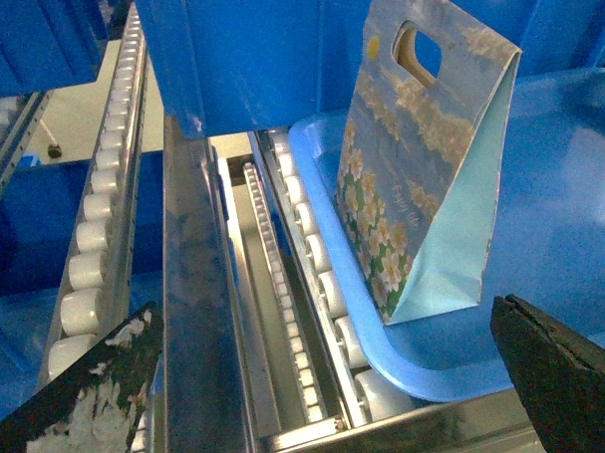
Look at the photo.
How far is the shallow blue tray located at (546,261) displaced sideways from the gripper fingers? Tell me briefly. Probably 0.159 m to the right.
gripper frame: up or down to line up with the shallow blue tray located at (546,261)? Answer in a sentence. It's down in the gripper's frame.
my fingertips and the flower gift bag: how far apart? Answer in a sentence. I estimate 0.111 m.
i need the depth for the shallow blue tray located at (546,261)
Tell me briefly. 0.267 m or so.
